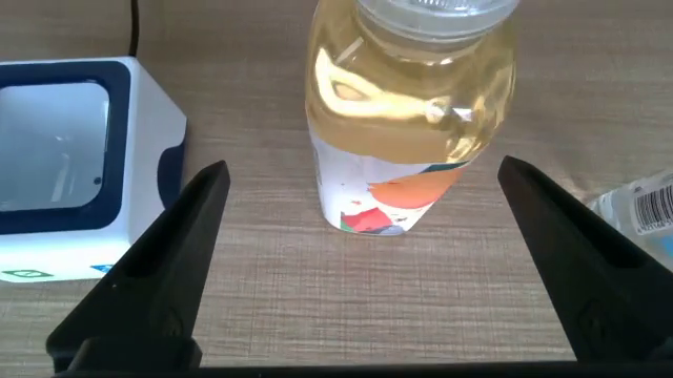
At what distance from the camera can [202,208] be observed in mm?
97

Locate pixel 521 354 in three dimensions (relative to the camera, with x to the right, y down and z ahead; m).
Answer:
(0.106, 0.095, 0.193)

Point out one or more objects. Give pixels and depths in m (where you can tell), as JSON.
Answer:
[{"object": "tabletop", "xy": [314, 299], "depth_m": 0.203}, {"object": "tea bottle", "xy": [409, 116]}, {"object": "clear bottle", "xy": [641, 205]}]

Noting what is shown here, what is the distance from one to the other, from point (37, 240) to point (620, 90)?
39.8cm

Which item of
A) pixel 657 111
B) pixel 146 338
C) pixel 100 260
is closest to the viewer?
pixel 146 338

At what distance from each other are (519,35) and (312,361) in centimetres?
30.0

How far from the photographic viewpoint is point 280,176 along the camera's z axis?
23.3 centimetres

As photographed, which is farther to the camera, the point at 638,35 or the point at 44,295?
the point at 638,35

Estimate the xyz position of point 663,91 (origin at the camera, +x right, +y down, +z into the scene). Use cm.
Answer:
(26.0, -7.7, 26.8)

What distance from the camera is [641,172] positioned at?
23.9cm

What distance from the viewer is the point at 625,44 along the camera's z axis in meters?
0.286

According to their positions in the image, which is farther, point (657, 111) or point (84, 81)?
point (657, 111)

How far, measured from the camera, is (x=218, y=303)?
7.89 inches

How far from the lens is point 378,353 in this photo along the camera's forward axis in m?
0.192

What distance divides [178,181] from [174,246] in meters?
0.155

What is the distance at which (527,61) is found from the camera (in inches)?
10.87

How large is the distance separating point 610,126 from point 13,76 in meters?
0.388

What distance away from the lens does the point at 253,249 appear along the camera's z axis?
0.214 m
